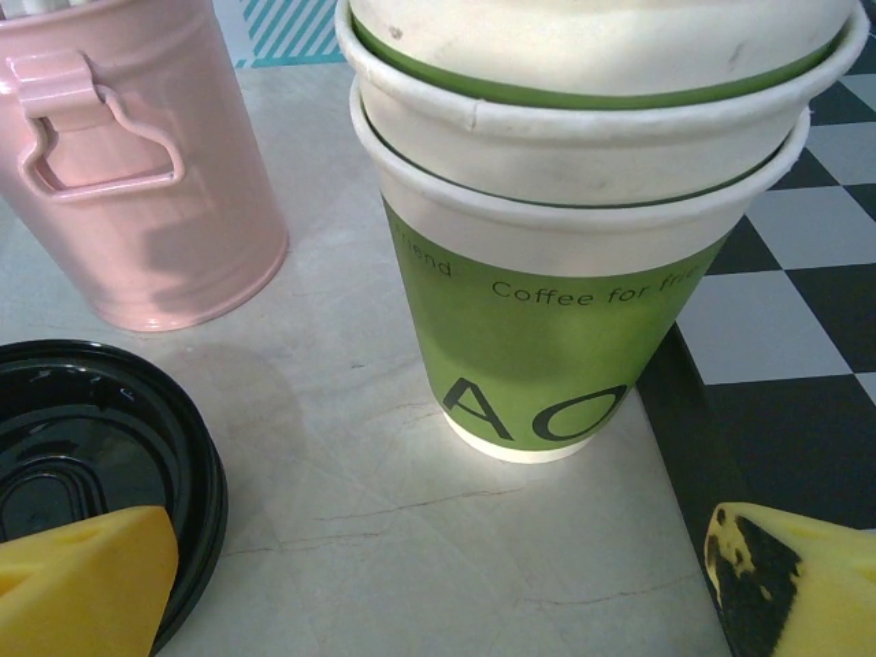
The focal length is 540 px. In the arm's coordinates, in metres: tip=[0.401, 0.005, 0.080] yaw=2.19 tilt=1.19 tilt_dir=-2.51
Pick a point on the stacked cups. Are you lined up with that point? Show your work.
Stacked cups: at (575, 274)
Spot straight below the gripper: (448, 632)
Error right in the picture ≈ 0.025 m
Error up in the picture ≈ 0.034 m
Picture right, in the arm's axes = (cos(yaw), sin(yaw)) = (cos(2.19), sin(2.19)) = (-0.580, 0.814)
Picture up, in the arm's axes = (-sin(yaw), cos(yaw)) = (-0.814, -0.580)
Move = error right × picture right + error up × picture up = 0.025 × (-0.580, 0.814) + 0.034 × (-0.814, -0.580) = (-0.042, 0.001) m
New position = tip + move = (0.401, 0.005) + (-0.042, 0.001) = (0.359, 0.006) m
Distance to move = √((-0.042)² + 0.001²) = 0.042 m
Lined up (within 0.02 m)? 0.042 ≥ 0.02, so no
